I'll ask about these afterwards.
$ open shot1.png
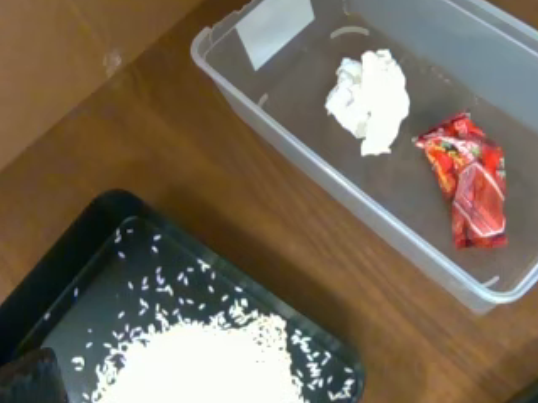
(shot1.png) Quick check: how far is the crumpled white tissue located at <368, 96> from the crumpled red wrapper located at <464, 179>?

Approximately 10.8 cm.

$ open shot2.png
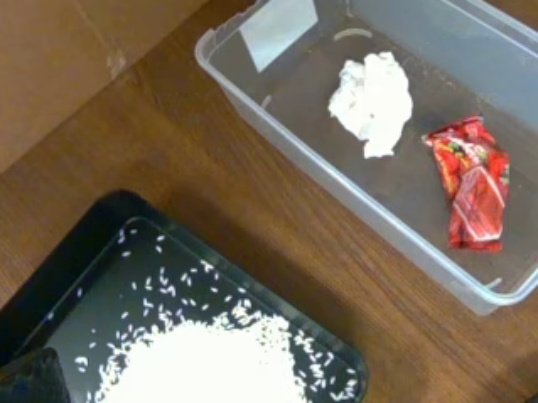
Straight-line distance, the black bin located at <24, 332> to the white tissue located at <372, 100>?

Best guess: 34.5 cm.

